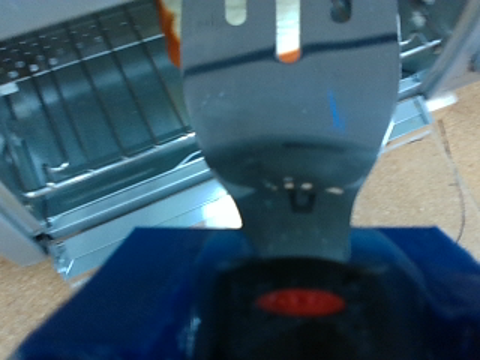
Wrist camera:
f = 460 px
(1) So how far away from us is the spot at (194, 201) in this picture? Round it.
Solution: Approx. 0.30 meters
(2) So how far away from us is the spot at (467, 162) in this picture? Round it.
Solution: Approx. 0.42 meters
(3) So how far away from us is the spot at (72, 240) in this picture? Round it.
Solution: Approx. 0.28 meters
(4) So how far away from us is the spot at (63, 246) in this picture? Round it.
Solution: Approx. 0.28 meters
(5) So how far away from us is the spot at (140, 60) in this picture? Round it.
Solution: Approx. 0.30 meters
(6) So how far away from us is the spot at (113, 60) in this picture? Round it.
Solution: Approx. 0.29 meters
